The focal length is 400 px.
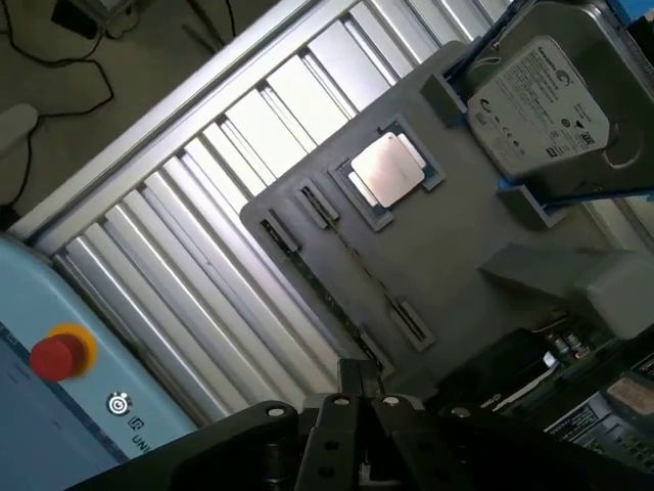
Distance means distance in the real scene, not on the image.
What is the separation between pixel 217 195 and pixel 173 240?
49 mm

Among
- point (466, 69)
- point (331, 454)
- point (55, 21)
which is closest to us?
point (331, 454)

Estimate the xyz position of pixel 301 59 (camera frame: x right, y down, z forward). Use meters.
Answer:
(-0.018, -0.143, 0.301)

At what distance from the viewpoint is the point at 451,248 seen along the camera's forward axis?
29.9 cm

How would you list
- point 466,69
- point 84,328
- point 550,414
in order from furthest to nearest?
point 550,414 > point 84,328 > point 466,69

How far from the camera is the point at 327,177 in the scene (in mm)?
296

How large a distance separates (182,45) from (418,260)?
1110 millimetres

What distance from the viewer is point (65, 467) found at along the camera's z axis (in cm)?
28.7

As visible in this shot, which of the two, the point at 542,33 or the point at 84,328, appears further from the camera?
the point at 84,328

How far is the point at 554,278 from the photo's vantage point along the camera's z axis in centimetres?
20.0

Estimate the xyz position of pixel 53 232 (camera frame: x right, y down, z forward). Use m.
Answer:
(-0.213, -0.014, 0.312)

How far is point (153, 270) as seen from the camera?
31.5cm

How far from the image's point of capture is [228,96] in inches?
11.88

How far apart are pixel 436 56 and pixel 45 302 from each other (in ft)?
1.068

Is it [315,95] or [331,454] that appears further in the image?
[315,95]

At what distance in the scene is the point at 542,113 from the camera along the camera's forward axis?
8.16 inches

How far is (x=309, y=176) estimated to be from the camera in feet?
0.975

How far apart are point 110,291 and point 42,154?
110.8cm

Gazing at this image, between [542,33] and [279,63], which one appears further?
[279,63]

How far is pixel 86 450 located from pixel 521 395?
0.970ft

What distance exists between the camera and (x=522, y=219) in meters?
0.286

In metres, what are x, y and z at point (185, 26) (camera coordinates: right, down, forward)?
(-0.394, -0.627, 1.115)

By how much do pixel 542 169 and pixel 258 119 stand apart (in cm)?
19.9
